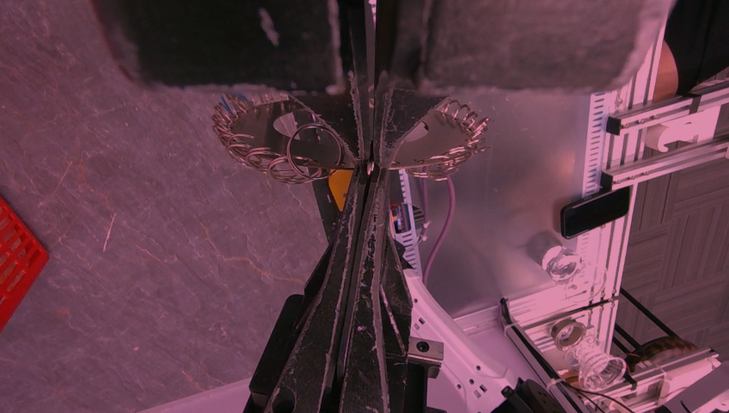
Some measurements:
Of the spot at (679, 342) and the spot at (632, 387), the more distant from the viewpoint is the spot at (679, 342).
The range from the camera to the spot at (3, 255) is 18.2 in.
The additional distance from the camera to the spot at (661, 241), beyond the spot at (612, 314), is 44.8 in.
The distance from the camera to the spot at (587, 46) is 1.2 in.
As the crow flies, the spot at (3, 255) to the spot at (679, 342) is 71.6 in.
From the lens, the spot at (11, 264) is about 18.4 in away.
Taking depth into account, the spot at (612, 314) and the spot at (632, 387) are 11.4 in apart.
